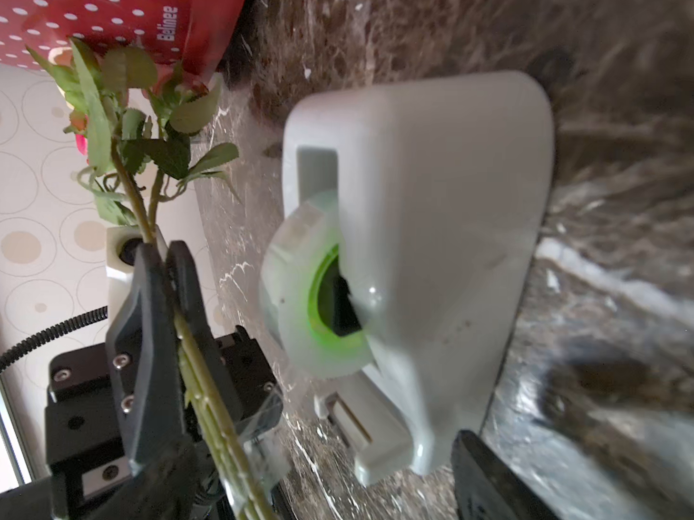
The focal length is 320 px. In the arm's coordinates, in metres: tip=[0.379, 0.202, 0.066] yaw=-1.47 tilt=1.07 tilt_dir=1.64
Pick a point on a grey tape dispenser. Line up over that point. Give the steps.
Grey tape dispenser: at (437, 231)
Spot straight below the gripper: (398, 412)
Offset right in the image ≈ 0.010 m
Offset up in the image ≈ 0.063 m
Image right, in the arm's axes = (cos(yaw), sin(yaw)) = (cos(-1.47), sin(-1.47)) = (0.101, -0.995)
Image up, in the arm's axes = (-sin(yaw), cos(yaw)) = (0.995, 0.101)
Move = offset right · image right + offset up · image up = 0.010 · (0.101, -0.995) + 0.063 · (0.995, 0.101) = (0.064, -0.004) m
Target = tip + move = (0.379, 0.202) + (0.064, -0.004) = (0.443, 0.198) m
Length of the move = √(0.064² + (-0.004)²) = 0.064 m
Lined up to begin with (within 0.02 m)? 0.064 ≥ 0.02, so no
